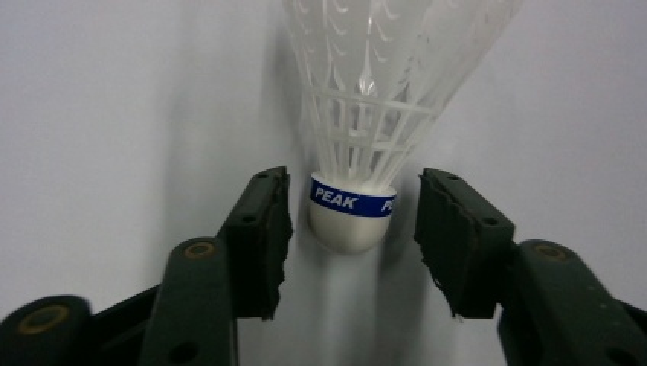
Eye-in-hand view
Has the spot at (447, 109) got more than 2in of space between it and the camera?
Answer: yes
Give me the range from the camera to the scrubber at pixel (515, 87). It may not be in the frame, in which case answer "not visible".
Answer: not visible
Guess how far the white plastic shuttlecock at pixel (351, 218) is from the lens. It may not be in the frame, in which case answer "not visible".
Answer: 3.2in
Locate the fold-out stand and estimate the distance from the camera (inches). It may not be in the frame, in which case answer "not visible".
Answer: not visible
